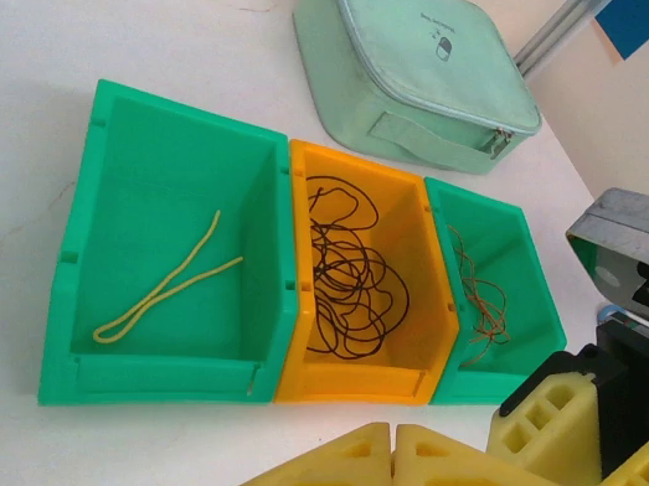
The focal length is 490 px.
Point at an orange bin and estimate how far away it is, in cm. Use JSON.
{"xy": [403, 372], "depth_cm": 34.3}
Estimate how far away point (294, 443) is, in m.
0.33
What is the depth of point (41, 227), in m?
0.30
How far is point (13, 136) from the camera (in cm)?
32.1
